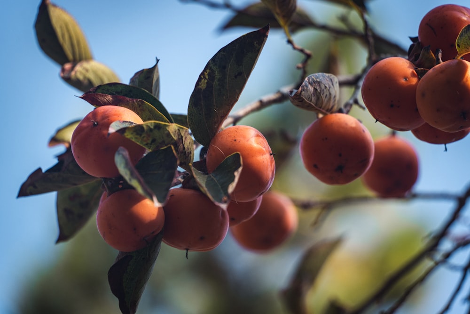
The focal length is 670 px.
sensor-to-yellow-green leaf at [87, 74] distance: 738mm
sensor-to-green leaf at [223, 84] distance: 576mm
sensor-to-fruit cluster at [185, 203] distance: 547mm
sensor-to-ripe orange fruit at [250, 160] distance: 542mm
